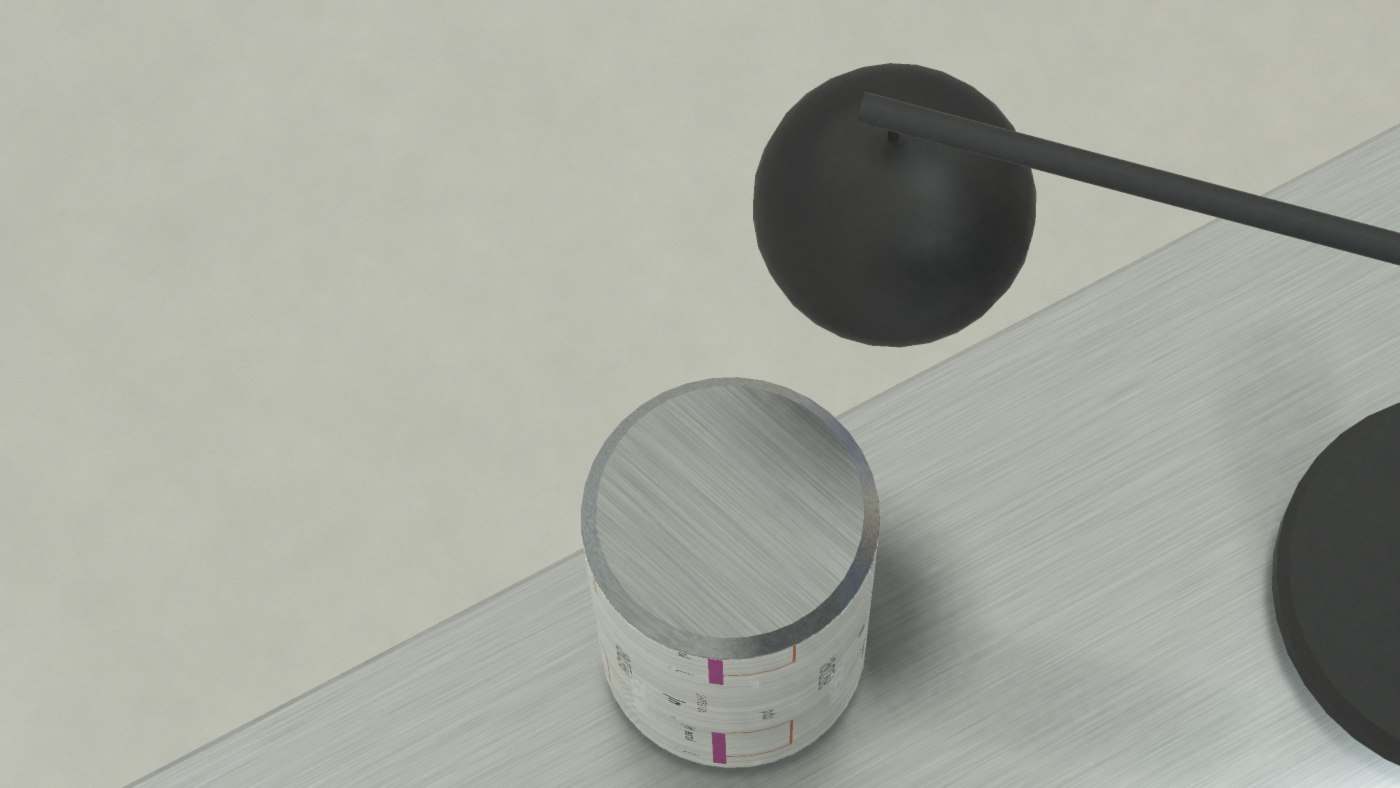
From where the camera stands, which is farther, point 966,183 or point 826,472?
point 826,472

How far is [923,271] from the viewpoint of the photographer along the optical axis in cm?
66.5

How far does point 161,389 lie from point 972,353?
0.872 meters

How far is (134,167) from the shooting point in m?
1.688

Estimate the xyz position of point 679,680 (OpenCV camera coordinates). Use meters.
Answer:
(-0.005, 0.072, 0.731)

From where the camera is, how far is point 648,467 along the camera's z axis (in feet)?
2.365

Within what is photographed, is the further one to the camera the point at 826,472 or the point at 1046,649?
the point at 1046,649

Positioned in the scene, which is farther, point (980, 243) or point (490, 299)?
point (490, 299)

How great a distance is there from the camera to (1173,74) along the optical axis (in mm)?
1699

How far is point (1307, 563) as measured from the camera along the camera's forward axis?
80.9cm

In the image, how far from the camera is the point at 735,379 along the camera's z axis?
2.404ft

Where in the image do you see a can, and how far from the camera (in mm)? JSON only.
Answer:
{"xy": [731, 569], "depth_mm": 710}

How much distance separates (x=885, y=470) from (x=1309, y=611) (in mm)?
125

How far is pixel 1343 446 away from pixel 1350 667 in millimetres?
65

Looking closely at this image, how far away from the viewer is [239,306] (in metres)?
1.653

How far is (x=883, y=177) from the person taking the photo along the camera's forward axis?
0.661 m

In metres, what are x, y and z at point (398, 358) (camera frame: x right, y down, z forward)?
(-0.170, -0.020, 1.639)

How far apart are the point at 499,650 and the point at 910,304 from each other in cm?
20.4
